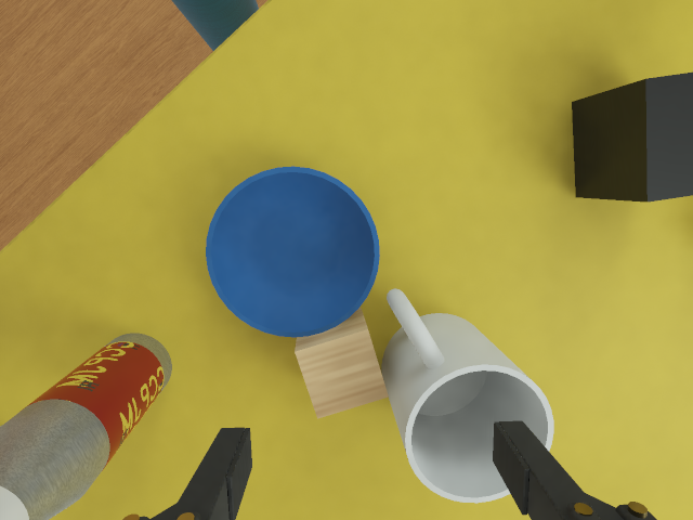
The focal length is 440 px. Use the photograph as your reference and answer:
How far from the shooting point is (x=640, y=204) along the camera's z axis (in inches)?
10.93

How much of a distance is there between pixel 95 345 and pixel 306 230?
0.151 metres

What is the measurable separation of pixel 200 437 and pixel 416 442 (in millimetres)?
143

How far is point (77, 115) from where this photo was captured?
100.9 cm

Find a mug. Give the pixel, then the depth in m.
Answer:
[456,404], 0.291 m

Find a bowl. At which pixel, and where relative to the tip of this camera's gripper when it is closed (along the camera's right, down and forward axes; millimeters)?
(292, 251), offset (-43, -78, 93)

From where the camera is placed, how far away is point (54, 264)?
262mm

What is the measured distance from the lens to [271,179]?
24.0 centimetres

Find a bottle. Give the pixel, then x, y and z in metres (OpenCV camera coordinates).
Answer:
(78,427), at (-0.111, 0.069, 0.181)

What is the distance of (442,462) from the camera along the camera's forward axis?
0.241m

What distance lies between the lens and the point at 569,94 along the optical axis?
263mm

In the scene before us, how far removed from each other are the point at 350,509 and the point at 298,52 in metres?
0.299

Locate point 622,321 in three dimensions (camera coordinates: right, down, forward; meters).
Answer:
(0.184, 0.041, 0.291)

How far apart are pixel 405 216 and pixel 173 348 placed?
0.551 ft

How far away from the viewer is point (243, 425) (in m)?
0.288

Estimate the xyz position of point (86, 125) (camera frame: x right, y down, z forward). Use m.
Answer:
(-0.605, -0.313, 1.014)

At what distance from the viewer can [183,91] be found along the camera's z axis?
0.249 meters

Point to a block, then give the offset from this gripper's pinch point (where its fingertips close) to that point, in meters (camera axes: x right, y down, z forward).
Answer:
(636, 141), offset (0.133, -0.131, 0.044)

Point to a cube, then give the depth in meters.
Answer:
(340, 367), 0.241 meters

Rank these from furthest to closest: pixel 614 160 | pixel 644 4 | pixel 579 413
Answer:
1. pixel 579 413
2. pixel 644 4
3. pixel 614 160

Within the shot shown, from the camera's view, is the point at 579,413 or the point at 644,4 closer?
the point at 644,4

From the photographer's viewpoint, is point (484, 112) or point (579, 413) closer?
point (484, 112)
